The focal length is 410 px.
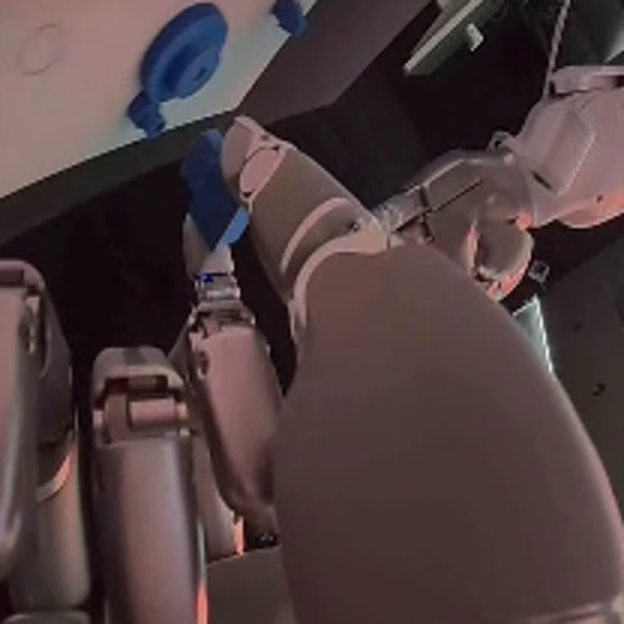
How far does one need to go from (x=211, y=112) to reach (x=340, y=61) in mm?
277

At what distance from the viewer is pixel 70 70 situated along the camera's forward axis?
164 millimetres

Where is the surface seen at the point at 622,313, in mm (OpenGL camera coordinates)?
(1761, -10, -1901)

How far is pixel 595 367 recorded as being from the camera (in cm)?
188.5

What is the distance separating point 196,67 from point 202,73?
12 mm

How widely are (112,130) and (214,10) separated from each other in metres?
0.094

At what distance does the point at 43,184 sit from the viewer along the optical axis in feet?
0.728

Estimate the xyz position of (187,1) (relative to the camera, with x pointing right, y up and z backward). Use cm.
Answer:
(-7.0, 14.0, -19.5)

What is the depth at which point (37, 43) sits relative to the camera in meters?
0.132

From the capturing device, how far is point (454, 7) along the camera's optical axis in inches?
55.50

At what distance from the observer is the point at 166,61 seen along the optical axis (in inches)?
8.18

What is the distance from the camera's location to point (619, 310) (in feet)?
6.338

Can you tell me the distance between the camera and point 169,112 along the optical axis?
29.3 cm

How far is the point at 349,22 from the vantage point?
17.18 inches

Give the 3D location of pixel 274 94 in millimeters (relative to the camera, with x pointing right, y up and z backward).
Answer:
(-45, 212, -465)

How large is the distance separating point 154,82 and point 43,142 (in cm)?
7.1

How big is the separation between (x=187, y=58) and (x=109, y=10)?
6.4 cm
